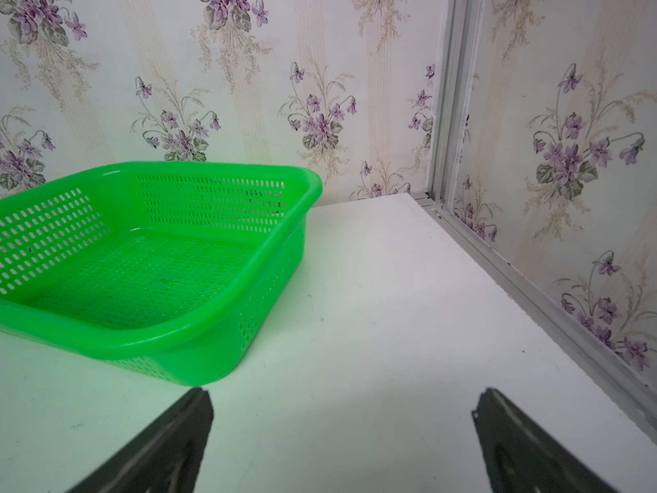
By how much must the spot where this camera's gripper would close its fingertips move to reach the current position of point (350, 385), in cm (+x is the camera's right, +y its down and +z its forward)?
(1.4, 5.4, 12.8)

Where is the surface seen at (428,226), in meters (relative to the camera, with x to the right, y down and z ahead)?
(0.147, -0.027, 0.400)

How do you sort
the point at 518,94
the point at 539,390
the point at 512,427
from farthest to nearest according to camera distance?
the point at 518,94 → the point at 539,390 → the point at 512,427

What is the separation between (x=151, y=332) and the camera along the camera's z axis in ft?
0.513

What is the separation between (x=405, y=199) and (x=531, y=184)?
18.0cm

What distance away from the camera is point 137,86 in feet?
1.315

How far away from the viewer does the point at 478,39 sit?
1.300 feet

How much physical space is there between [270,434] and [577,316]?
35.2cm

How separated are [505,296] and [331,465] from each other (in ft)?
0.741

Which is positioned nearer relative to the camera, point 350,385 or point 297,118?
point 350,385

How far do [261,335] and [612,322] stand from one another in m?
0.360

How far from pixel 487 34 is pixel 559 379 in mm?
418

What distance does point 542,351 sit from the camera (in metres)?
0.230

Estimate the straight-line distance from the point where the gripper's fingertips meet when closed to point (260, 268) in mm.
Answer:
120

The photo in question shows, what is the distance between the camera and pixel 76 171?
43.6cm

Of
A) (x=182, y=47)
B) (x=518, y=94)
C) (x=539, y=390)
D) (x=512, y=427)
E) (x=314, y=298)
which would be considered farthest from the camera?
(x=182, y=47)

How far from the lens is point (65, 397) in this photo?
9.43 inches

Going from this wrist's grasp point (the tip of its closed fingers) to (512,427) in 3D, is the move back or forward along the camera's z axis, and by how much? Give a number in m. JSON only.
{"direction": "back", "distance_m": 0.019}

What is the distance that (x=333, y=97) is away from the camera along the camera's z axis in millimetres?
445

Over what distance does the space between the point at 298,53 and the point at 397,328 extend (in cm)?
38.7

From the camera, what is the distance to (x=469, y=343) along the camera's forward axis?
242 millimetres

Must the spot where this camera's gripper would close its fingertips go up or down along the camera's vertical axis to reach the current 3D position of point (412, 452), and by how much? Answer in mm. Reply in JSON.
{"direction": "down", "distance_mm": 78}

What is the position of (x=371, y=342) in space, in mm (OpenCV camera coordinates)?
(40, 82, 253)

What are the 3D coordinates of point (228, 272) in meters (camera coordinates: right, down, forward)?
(-0.125, 0.030, 0.350)

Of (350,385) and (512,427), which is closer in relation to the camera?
(512,427)

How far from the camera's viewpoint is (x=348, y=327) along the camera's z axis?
0.269m
